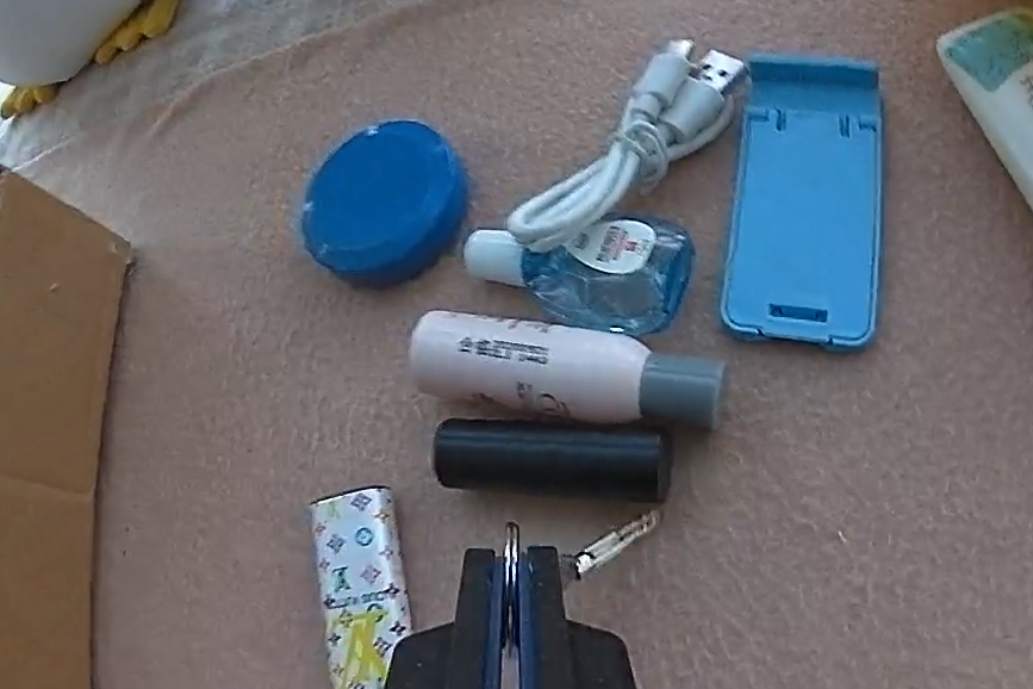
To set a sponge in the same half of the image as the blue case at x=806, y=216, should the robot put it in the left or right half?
right

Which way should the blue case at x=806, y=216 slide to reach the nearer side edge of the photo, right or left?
right

